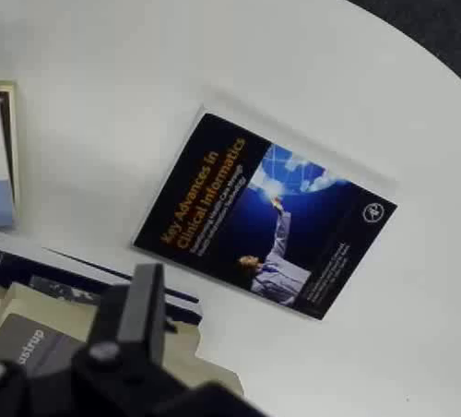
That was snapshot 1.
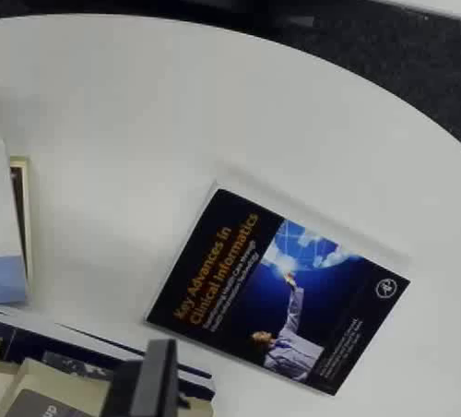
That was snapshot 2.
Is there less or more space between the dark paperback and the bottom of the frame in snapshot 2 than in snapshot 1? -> less
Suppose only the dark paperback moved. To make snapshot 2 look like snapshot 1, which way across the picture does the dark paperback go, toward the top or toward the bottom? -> toward the top
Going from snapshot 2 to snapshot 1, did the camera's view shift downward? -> yes
